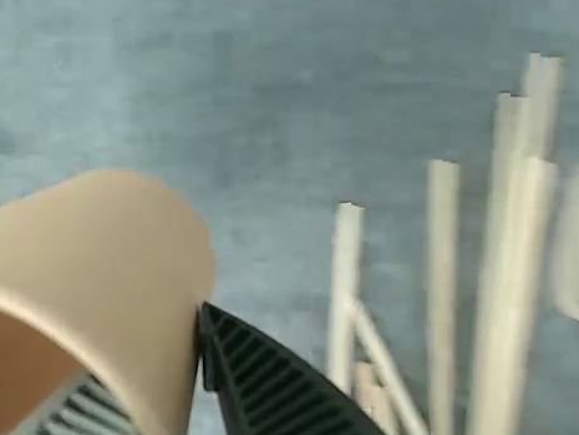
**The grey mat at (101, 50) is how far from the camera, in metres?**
0.241 m

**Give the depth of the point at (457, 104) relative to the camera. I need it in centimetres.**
24.8 cm

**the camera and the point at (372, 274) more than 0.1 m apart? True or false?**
True

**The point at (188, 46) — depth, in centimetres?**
24.3 cm

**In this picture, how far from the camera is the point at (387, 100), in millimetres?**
248 mm

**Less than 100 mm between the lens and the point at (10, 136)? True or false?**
False

